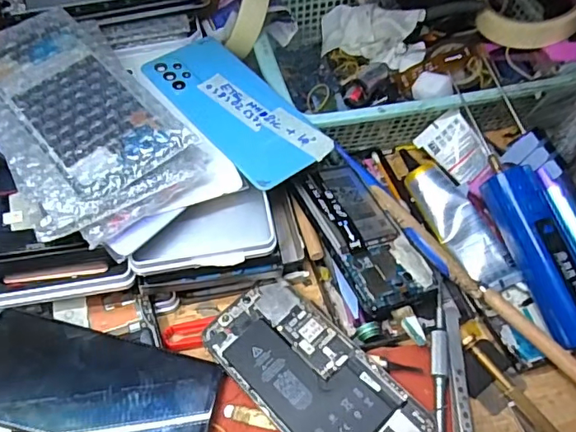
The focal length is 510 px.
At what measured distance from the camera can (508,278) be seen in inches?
15.76

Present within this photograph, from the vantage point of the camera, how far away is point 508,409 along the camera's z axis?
36.1 cm

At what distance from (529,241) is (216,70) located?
0.879 ft

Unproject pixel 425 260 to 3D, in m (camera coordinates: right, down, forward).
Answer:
(0.105, 0.034, 0.401)

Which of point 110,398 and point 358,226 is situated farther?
point 358,226

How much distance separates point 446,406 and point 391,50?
32.0 centimetres

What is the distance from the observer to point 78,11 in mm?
386

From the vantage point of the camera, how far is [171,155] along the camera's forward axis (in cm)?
31.6

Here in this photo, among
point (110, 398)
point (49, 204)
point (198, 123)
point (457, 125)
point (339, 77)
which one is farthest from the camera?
point (339, 77)

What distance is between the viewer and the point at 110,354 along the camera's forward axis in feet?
1.105

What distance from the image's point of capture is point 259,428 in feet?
1.118

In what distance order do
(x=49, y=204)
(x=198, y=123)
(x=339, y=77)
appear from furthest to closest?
(x=339, y=77), (x=198, y=123), (x=49, y=204)

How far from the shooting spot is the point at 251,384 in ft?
1.140

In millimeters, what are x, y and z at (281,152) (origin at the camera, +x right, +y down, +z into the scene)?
(-5, -46, 371)

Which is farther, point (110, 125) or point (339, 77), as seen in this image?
point (339, 77)

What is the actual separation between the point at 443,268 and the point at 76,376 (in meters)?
0.270

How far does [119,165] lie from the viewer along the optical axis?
30.4 centimetres

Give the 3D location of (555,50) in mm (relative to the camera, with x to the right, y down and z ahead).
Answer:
(231, -143, 460)

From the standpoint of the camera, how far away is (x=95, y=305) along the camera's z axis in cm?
36.9

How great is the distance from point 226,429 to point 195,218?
14.4 cm

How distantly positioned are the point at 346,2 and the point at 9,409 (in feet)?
1.501

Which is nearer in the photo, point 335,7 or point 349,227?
point 349,227

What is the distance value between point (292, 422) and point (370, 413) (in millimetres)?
51
